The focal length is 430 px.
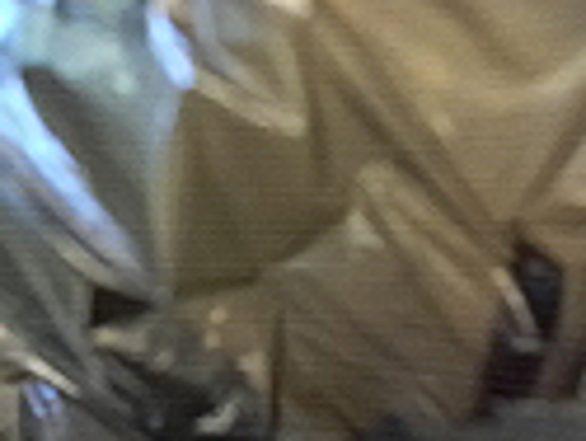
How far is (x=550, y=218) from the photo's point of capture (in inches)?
4.93

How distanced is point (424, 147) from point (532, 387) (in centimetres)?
10.0

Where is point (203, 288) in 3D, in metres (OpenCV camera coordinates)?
(-0.028, 0.021, 0.132)

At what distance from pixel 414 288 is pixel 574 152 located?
0.059 metres

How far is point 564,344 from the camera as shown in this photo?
0.148m

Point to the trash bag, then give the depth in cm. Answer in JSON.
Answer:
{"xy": [335, 293], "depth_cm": 14.9}

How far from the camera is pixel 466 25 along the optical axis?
0.104 metres

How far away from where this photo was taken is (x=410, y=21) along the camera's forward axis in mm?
103

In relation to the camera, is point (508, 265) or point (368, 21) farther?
point (508, 265)

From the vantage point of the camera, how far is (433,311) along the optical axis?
148 mm

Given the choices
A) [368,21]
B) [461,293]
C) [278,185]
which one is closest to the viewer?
[368,21]

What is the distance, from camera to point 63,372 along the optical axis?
12.8cm

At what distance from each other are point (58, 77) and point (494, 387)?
174 millimetres

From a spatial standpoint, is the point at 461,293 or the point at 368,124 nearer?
the point at 368,124

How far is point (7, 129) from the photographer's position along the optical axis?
114 millimetres

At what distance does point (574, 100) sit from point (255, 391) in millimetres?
128

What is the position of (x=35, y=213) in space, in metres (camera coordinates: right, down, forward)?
(-0.073, -0.002, 0.115)

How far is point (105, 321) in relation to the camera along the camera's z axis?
12.1cm
